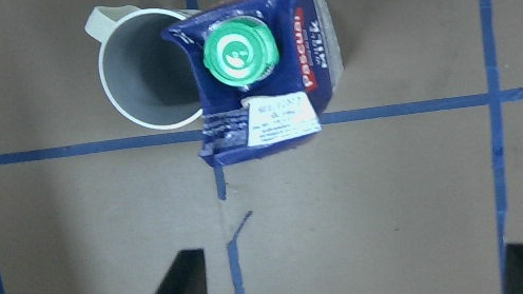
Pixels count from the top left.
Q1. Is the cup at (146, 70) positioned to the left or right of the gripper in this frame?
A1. I'm going with left.

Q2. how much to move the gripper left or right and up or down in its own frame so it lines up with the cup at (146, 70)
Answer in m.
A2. The gripper should go 0.146 m to the left and 0.045 m up.

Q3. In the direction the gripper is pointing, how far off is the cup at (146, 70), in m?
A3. I'd say 0.230 m.

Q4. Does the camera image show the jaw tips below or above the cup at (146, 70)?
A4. The jaw tips appear below the cup at (146, 70) in the camera image.

